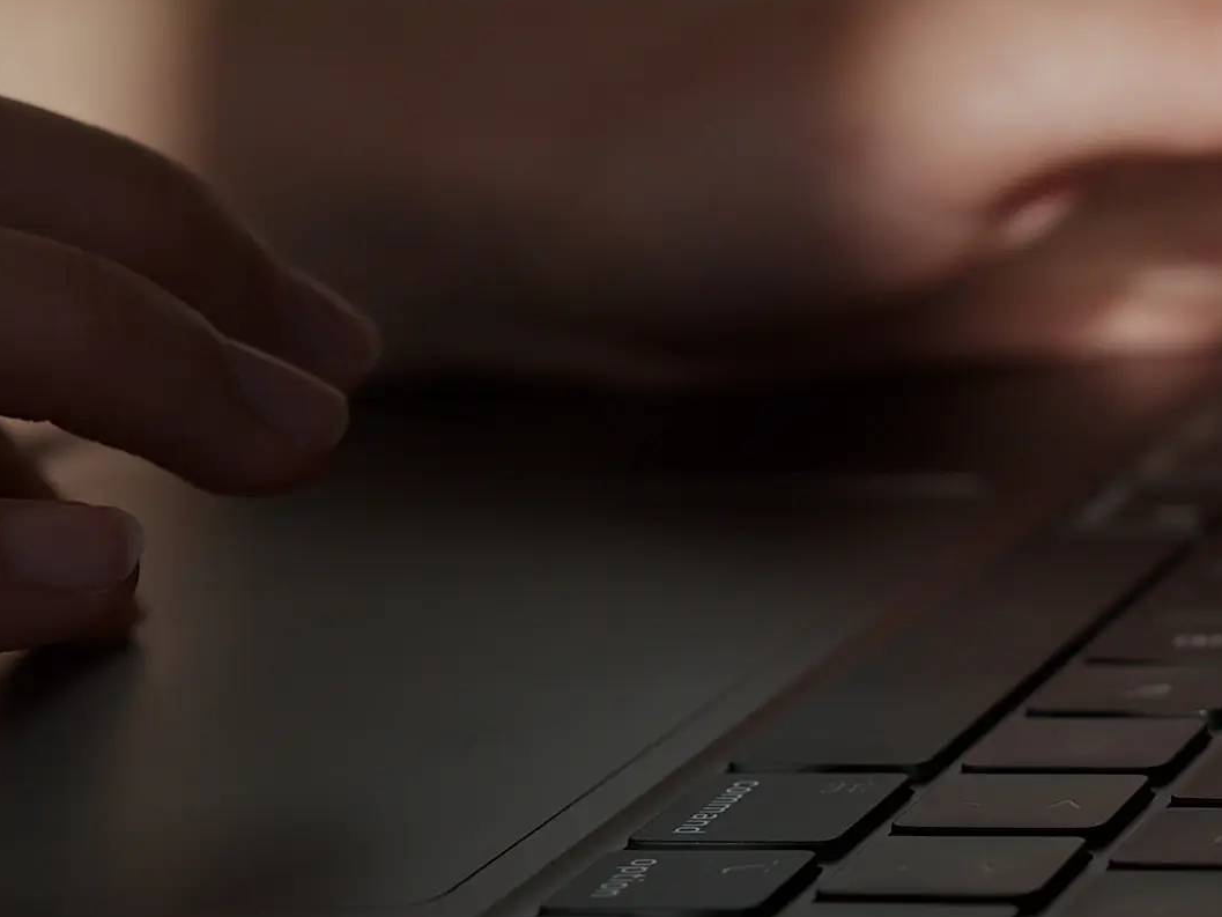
range delta pixel x=916, y=307 minus the keyboard key near x=955, y=663 (centimeters): 16
the trackpad near x=194, y=732 distance to camera (centimeters): 35
nearer of pixel x=86, y=556 and pixel x=295, y=212: pixel x=86, y=556
lens-to-pixel x=832, y=46 distance (centimeters): 50
3D distance between pixel x=86, y=556 and the trackpad near x=194, y=732 (centimeters): 2
